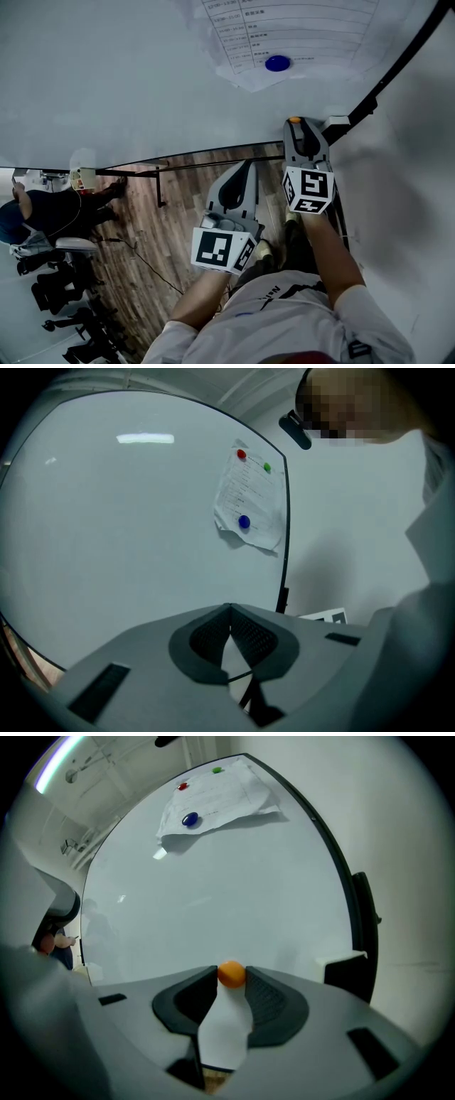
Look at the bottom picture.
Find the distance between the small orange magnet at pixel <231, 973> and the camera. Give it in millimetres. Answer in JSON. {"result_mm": 102}
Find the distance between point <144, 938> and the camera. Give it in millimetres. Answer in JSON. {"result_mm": 142}
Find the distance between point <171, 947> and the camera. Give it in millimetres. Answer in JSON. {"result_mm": 128}
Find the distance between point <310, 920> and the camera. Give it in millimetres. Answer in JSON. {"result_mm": 93}
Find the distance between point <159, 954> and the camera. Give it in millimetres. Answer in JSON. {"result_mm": 132}
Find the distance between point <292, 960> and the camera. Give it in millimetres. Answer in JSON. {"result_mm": 94}
